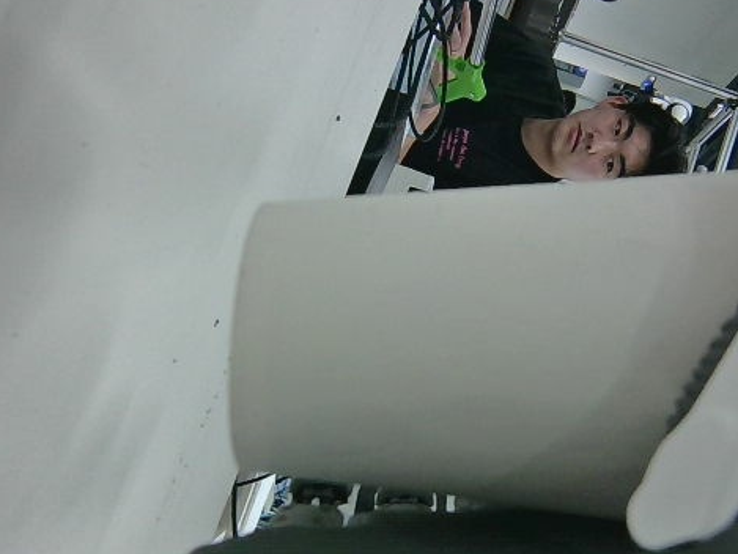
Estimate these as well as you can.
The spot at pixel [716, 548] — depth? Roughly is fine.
76 mm
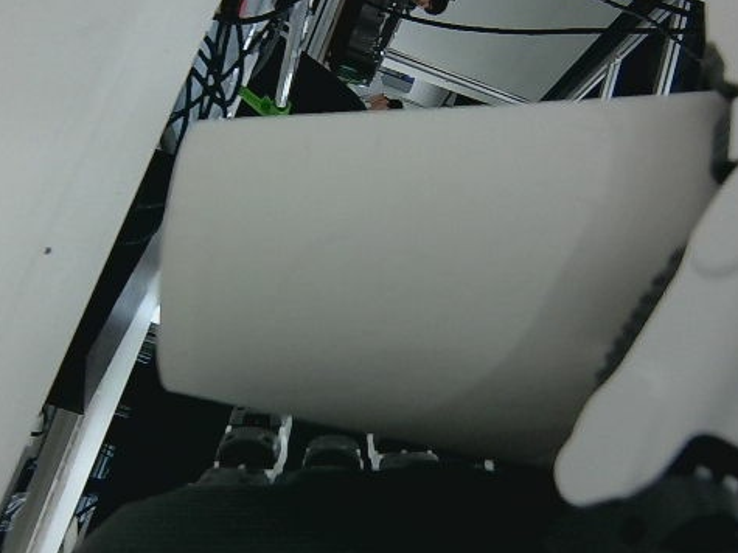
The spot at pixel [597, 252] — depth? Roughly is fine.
110 mm
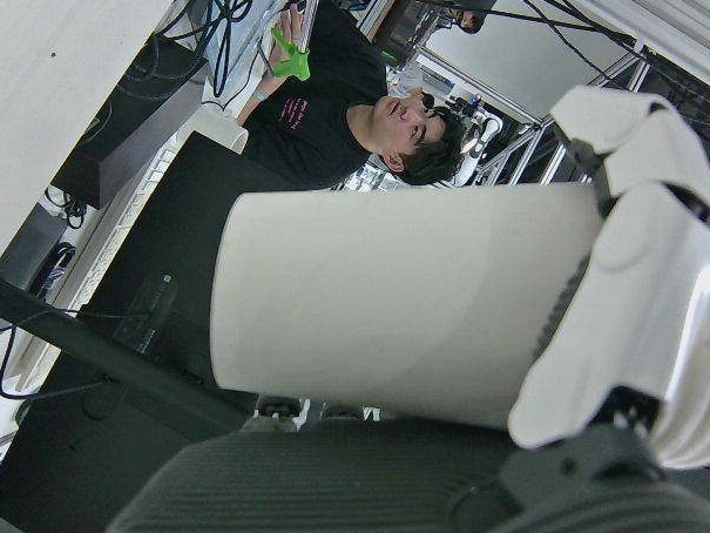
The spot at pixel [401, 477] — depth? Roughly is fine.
94 mm
